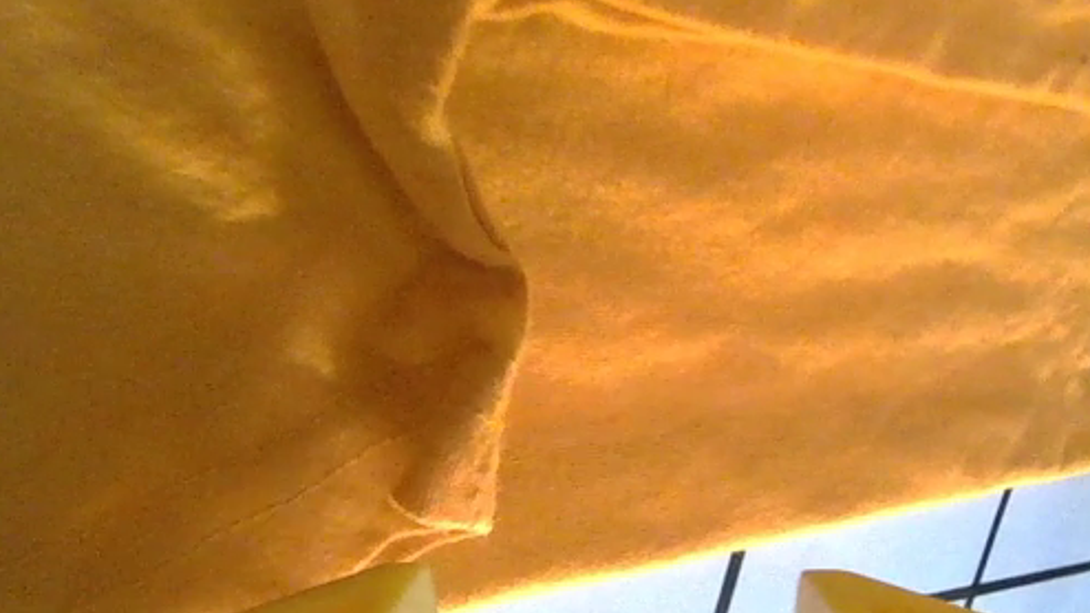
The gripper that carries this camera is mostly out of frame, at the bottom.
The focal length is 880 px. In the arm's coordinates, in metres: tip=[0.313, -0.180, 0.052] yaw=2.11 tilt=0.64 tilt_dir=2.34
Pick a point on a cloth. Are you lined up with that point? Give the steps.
Cloth: at (868, 93)
Going straight down, the gripper lands at: (467, 476)
Offset right in the picture ≈ 0.082 m
Offset up in the picture ≈ 0.047 m
Picture right, in the arm's axes = (cos(yaw), sin(yaw)) = (cos(2.11), sin(2.11)) = (-0.513, 0.858)
Picture up, in the arm's axes = (-sin(yaw), cos(yaw)) = (-0.858, -0.513)
Move = offset right · picture right + offset up · picture up = 0.082 · (-0.513, 0.858) + 0.047 · (-0.858, -0.513) = (-0.082, 0.046) m
New position = tip + move = (0.313, -0.180) + (-0.082, 0.046) = (0.231, -0.134) m
Distance to move = √((-0.082)² + 0.046²) = 0.094 m
Lined up (within 0.02 m)? 0.094 ≥ 0.02, so no
